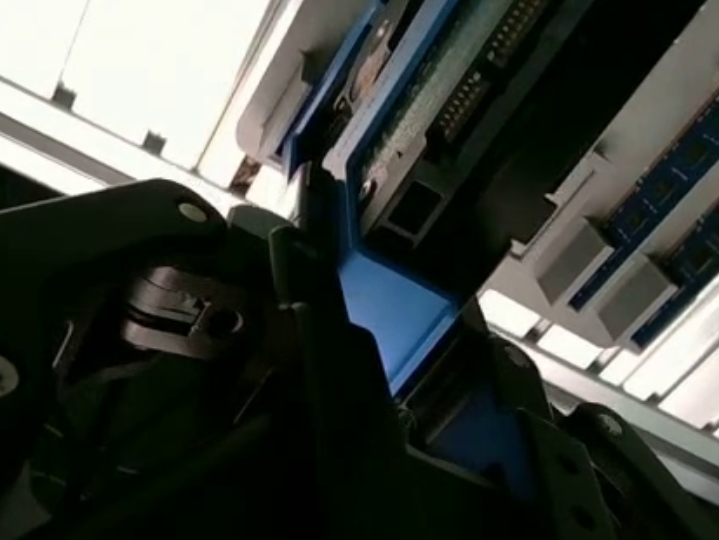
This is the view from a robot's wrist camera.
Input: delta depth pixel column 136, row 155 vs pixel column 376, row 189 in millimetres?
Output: Around 154 millimeters
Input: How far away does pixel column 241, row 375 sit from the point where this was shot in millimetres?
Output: Around 106 millimeters
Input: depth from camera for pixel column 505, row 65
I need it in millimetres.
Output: Around 115 millimeters
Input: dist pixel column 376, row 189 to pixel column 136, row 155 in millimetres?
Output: Around 185 millimeters
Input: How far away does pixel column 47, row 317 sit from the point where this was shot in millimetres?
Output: Around 78 millimeters
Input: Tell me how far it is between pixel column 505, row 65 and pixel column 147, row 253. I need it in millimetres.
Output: Around 65 millimeters
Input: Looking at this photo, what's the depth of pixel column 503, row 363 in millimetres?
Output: Around 124 millimeters
